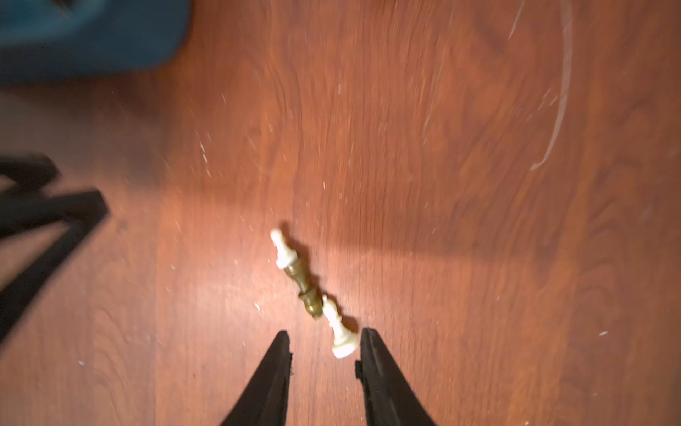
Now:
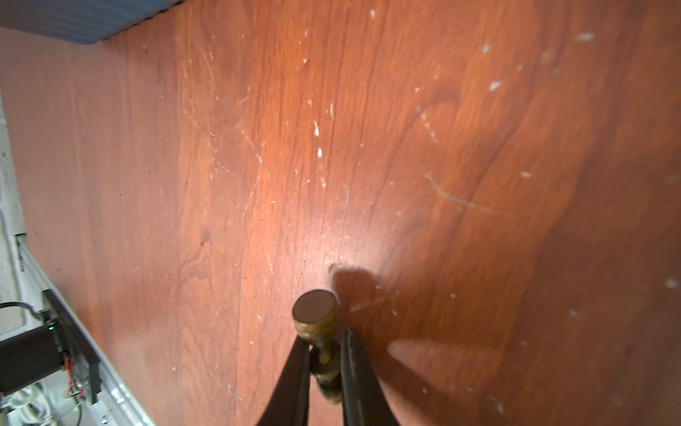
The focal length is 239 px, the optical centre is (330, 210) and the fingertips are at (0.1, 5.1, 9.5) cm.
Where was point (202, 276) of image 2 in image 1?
[119, 258]
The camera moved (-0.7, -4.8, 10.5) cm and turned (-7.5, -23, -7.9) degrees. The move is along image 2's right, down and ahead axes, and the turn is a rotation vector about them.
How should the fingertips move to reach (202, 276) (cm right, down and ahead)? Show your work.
Match in image 1: (119, 258)
Lens distortion: small
Corrected for the turn = (119, 258) rotated by (7.5, 23, 7.9) degrees = (250, 202)
Disparity in y = 202 − 276 = -74 px
Pixels from centre = 202 − 210 = -8 px
Depth = (focal length × move down − pixels from centre × move ahead) / disparity = (239 × (-4.8) − (-8) × 10.5) / (-74) = (-1147.2 − (-84)) / (-74) = -1063.2 / (-74) = 14.4 cm
Right of the camera ≈ -7.6 cm
Down from the camera ≈ 3.7 cm
Offset = (right, down, depth) − fingertips = (-7.6, 3.7, 14.4) − (0.1, 5.1, 9.5) = (-7.7, -1.4, 4.9) cm
Is that point where the fingertips would close? no
